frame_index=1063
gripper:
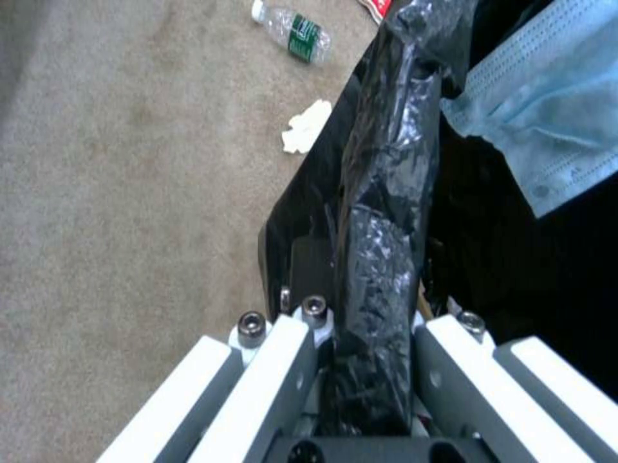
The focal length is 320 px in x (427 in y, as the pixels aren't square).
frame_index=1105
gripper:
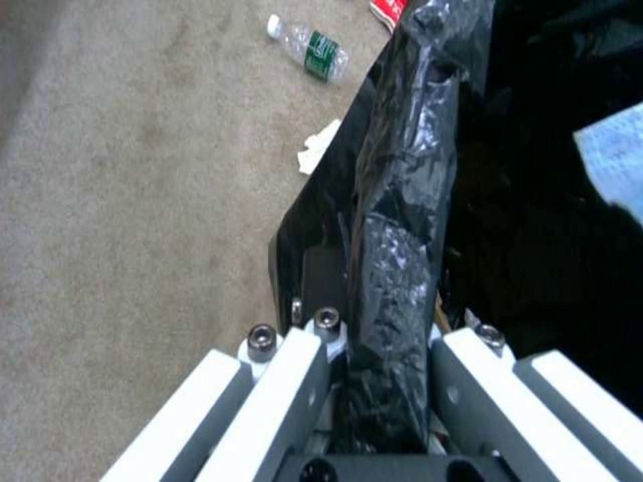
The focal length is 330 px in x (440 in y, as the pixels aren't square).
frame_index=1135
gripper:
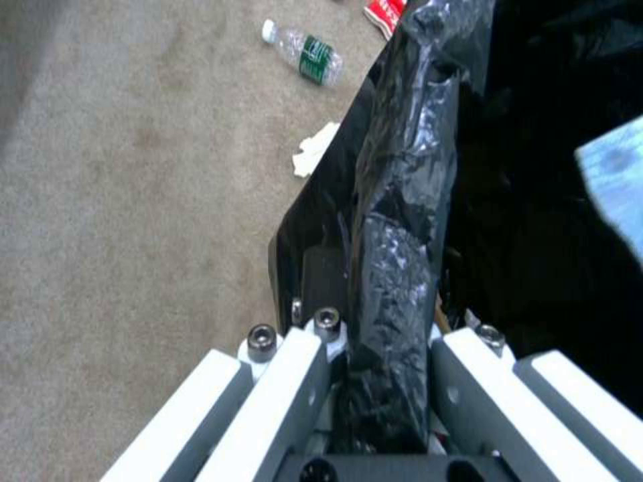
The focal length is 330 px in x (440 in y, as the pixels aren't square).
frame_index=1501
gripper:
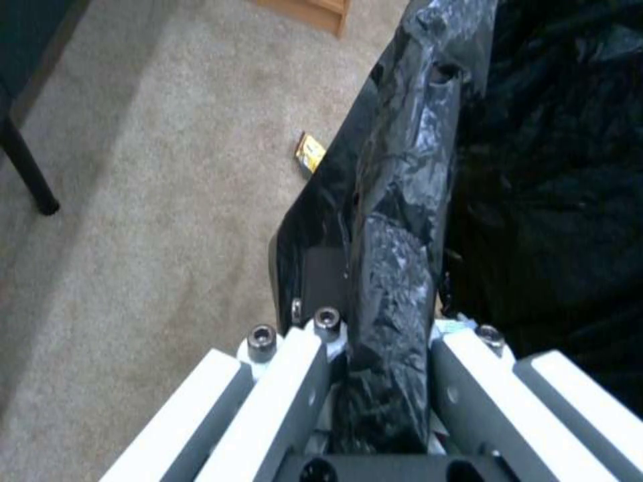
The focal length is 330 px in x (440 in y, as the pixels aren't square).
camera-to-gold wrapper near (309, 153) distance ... 72.6 centimetres
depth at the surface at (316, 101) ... 84.3 centimetres
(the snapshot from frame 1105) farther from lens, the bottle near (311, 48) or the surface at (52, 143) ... the bottle near (311, 48)
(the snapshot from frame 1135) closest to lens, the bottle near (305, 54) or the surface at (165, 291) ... the surface at (165, 291)
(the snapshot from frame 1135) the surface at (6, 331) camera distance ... 42.0 centimetres
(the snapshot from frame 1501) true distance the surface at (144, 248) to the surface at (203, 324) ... 14.9 centimetres
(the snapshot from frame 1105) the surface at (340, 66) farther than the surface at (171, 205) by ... 13.7 centimetres
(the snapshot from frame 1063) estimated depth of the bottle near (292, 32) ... 64.5 centimetres
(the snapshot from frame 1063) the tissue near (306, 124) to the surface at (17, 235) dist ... 47.8 centimetres
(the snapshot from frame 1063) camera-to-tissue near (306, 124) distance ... 62.5 centimetres
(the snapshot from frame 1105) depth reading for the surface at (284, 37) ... 67.3 centimetres
